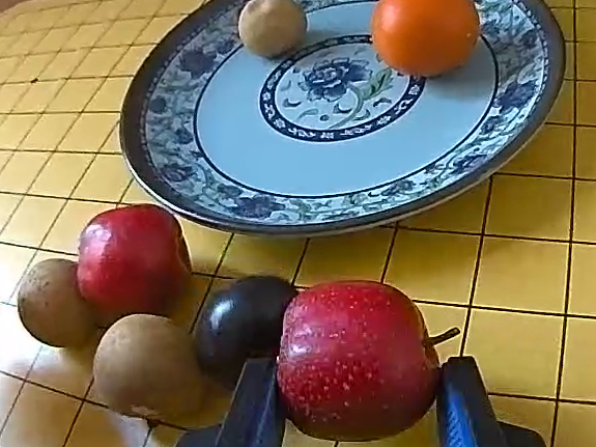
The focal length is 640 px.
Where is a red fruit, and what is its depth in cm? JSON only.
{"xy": [353, 365], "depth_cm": 10.9}
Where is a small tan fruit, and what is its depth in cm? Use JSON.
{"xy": [273, 23], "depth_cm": 22.1}
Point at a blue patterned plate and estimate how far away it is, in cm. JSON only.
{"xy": [308, 140], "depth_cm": 20.0}
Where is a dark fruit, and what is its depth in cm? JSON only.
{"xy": [238, 328], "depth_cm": 13.8}
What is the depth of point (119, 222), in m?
0.156
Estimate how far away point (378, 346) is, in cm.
11.0
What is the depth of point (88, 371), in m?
0.162
